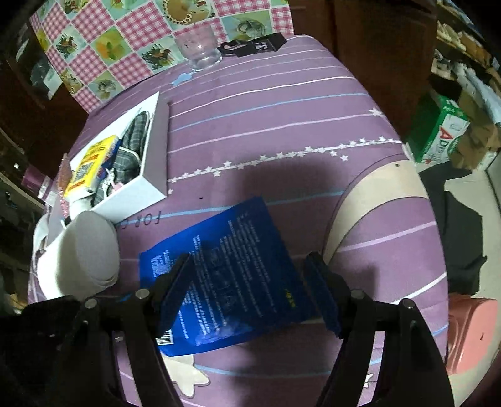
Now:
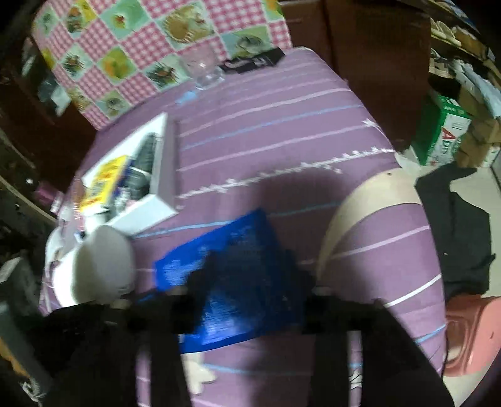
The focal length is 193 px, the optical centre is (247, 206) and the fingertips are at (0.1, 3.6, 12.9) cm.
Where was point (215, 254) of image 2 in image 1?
[208, 245]
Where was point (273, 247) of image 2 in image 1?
[274, 238]
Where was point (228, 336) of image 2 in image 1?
[224, 337]
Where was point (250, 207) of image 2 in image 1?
[247, 193]
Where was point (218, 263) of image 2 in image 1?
[211, 255]
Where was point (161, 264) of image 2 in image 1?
[149, 255]
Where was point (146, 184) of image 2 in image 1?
[135, 165]
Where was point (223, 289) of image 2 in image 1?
[217, 284]
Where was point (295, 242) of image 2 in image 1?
[297, 233]
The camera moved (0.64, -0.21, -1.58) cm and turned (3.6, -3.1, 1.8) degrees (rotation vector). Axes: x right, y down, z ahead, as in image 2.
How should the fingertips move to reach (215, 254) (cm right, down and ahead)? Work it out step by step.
Match in image 1: (208, 245)
Lens distortion: small
Without the rotation = (208, 245) rotated by (-3.6, 3.1, -1.8) degrees = (220, 258)
Shift in x = 220 − 215 = 5 px, too small to triangulate
Depth ≈ 15.1 cm
Right of the camera = (x − centre x) × depth / focal length = (215 − 247) × 15.1 / 193 = -2.5 cm
Down from the camera = (y − centre y) × depth / focal length = (254 − 206) × 15.1 / 193 = 3.8 cm
From the fingertips = (right, down, depth) − fingertips = (-2.5, 3.8, 15.1) − (0.1, 3.6, 12.9) = (-2.6, 0.2, 2.2) cm
Would the fingertips close on that exact spot? no
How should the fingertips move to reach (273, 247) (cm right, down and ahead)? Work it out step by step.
Match in image 1: (274, 238)
Lens distortion: small
Without the rotation = (274, 238) rotated by (-3.6, 3.1, -1.8) degrees = (286, 250)
Shift in x = 286 − 273 = 13 px
Pixels from centre = 286 − 247 = 39 px
Depth = (focal length × move right − pixels from centre × move ahead) / shift = (193 × 0.64 − 39 × (-1.58)) / 13 = (123.52 − (-61.62)) / 13 = 185.14 / 13 = 14.2 cm
Right of the camera = (x − centre x) × depth / focal length = (273 − 247) × 14.2 / 193 = 1.9 cm
Down from the camera = (y − centre y) × depth / focal length = (247 − 206) × 14.2 / 193 = 3.0 cm
From the fingertips = (right, down, depth) − fingertips = (1.9, 3.0, 14.2) − (0.1, 3.6, 12.9) = (1.8, -0.6, 1.3) cm
Would the fingertips close on that exact spot? maybe
